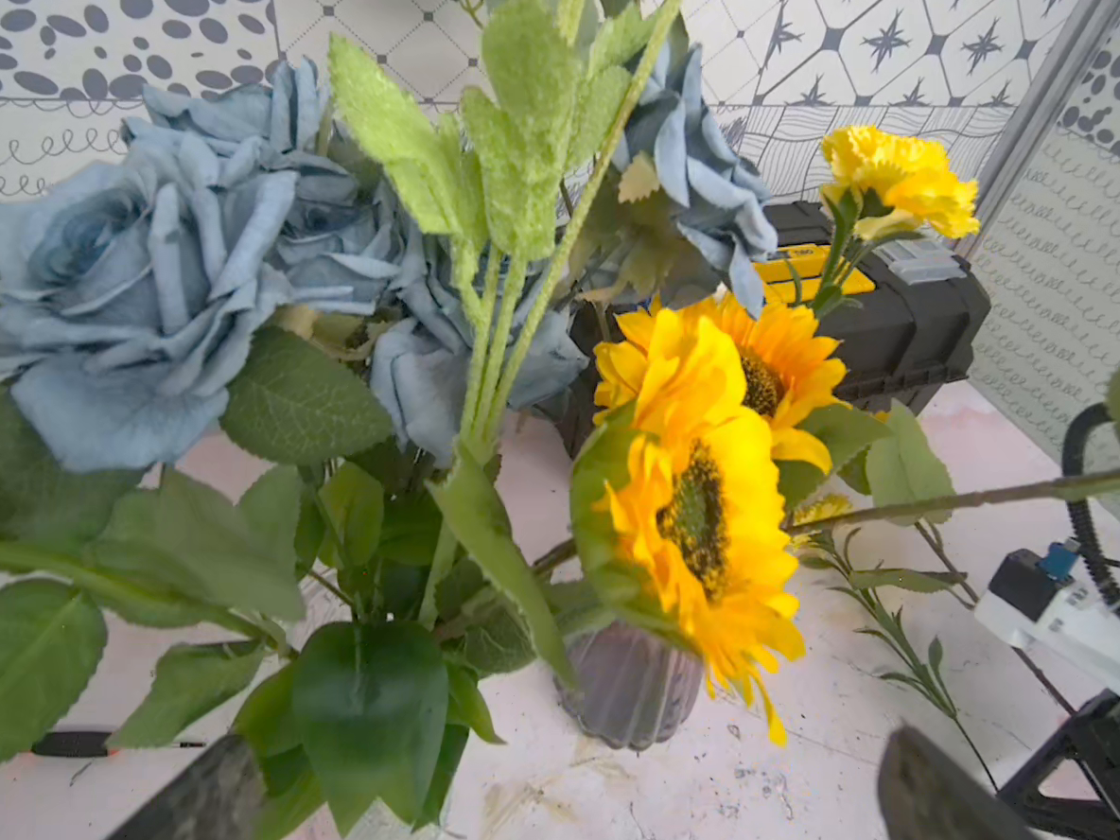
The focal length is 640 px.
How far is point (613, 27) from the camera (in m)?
0.181
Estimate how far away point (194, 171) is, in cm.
15.7
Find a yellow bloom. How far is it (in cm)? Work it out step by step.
Position in the image: (893, 166)
Opposite edges: (900, 136), (900, 229)
Apparent size = 229 - 136 = 93 px
True size ≈ 3.9 cm
Distance = focal length · true size / apparent size = 640 · 3.9 / 93 = 26.8 cm
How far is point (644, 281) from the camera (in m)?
0.236
